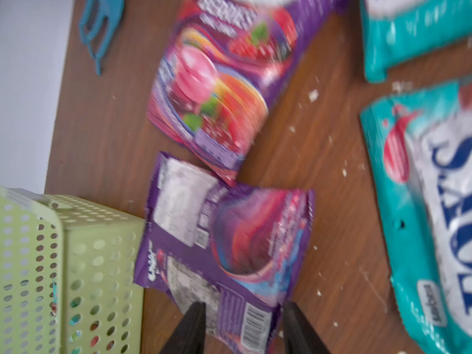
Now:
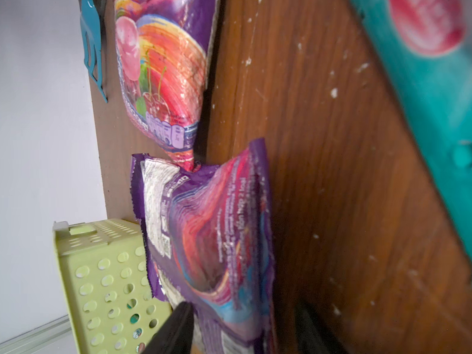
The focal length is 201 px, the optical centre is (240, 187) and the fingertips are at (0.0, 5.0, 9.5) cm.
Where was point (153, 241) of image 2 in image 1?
[172, 232]
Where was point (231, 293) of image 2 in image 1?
[270, 275]
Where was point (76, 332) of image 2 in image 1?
[62, 308]
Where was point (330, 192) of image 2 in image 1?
[330, 224]
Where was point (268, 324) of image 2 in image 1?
[284, 298]
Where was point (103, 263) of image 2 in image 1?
[98, 244]
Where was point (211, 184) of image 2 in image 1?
[254, 201]
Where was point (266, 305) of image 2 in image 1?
[286, 286]
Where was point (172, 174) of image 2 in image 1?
[212, 183]
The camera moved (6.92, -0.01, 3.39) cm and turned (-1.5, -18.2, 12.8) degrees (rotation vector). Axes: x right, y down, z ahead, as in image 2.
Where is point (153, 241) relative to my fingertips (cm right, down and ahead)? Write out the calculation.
In image 1: (172, 232)
Lens distortion: small
With the camera's turn undone = (172, 232) rotated by (1.5, 18.2, -12.8) degrees = (248, 231)
Disparity in x = 248 - 153 = 95 px
Pixels from centre = 248 - 240 = 8 px
Depth = (focal length * move right - pixels from centre * move ahead) / disparity = (201 * 6.92 - 8 * 3.39) / 95 = (1390.92 - 27.12) / 95 = 1363.8 / 95 = 14.4 cm
Right of the camera: about -6.2 cm
Down from the camera: about 3.6 cm
Offset = (right, down, depth) - fingertips = (-6.2, 3.6, 14.4) - (0.0, 5.0, 9.5) = (-6.2, -1.4, 4.9) cm
Between the fingers? no
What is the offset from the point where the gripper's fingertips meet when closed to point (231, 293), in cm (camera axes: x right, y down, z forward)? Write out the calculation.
In image 1: (270, 275)
Lens distortion: small
With the camera's turn undone = (270, 275) rotated by (1.5, 18.2, -12.8) degrees = (361, 262)
Disparity in x = 361 - 231 = 130 px
Pixels from centre = 361 - 240 = 121 px
Depth = (focal length * move right - pixels from centre * move ahead) / disparity = (201 * 6.92 - 121 * 3.39) / 130 = (1390.92 - 410.19) / 130 = 980.73 / 130 = 7.5 cm
Right of the camera: about -0.4 cm
Down from the camera: about 3.7 cm
Offset = (right, down, depth) - fingertips = (-0.4, 3.7, 7.5) - (0.0, 5.0, 9.5) = (-0.4, -1.3, -2.0) cm
Between the fingers? no
